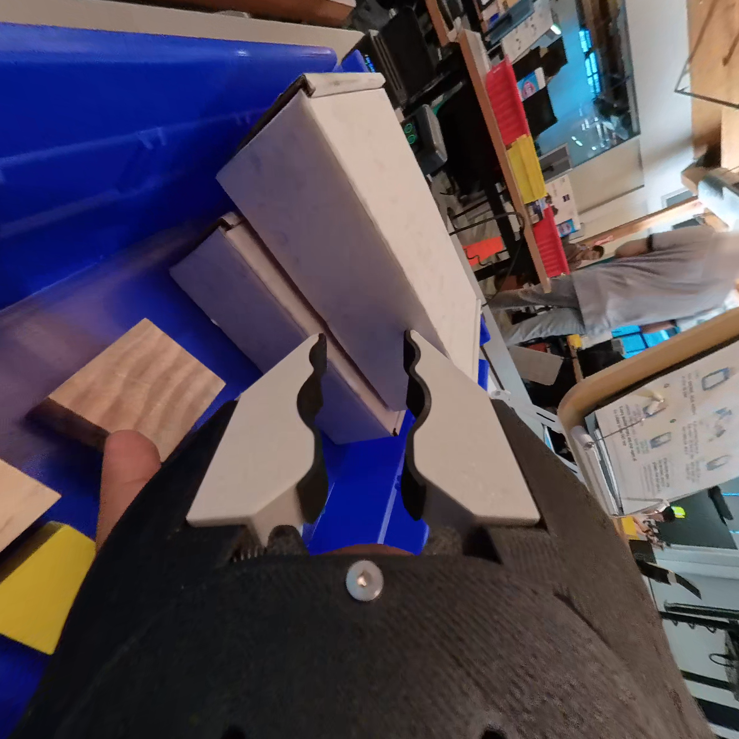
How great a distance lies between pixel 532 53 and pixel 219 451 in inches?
113.24

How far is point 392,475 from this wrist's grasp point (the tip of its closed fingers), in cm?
9.9

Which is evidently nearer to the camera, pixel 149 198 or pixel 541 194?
pixel 149 198

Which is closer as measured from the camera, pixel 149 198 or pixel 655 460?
pixel 149 198

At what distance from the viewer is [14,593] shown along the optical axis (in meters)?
0.09

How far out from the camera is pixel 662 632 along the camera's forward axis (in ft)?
0.16

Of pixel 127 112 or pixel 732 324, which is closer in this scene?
pixel 127 112

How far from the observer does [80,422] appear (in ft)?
0.33

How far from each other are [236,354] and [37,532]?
0.355 feet

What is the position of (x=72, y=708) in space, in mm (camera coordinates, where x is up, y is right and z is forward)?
(-44, -39, 40)

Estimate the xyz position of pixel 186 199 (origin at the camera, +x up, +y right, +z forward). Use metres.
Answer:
(0.083, -0.089, 0.151)

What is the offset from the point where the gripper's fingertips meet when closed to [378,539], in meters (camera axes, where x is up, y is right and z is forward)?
(-0.110, 0.005, 0.022)

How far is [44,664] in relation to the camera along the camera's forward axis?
0.10 m

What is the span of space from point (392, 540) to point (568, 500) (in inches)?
5.11

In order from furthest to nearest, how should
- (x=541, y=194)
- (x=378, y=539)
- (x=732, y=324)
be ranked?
1. (x=541, y=194)
2. (x=732, y=324)
3. (x=378, y=539)

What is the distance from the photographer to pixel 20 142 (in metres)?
0.07

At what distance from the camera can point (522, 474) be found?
7.2cm

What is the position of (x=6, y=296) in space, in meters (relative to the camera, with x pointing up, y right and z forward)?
(0.026, -0.128, 0.109)

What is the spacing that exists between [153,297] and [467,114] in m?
1.84

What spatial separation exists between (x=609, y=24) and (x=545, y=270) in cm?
608.2

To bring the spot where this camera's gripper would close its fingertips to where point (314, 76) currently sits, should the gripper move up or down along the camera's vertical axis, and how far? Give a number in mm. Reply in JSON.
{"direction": "up", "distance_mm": 89}

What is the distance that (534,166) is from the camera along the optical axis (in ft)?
4.80

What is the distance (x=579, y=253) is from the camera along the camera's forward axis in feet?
11.85

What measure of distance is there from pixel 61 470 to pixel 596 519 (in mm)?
171

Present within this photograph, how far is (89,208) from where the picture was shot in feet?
0.34

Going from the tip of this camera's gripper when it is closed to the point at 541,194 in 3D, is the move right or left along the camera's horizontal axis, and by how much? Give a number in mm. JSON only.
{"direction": "right", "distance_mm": 851}

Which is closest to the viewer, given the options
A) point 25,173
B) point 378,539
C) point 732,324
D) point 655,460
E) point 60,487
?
point 25,173
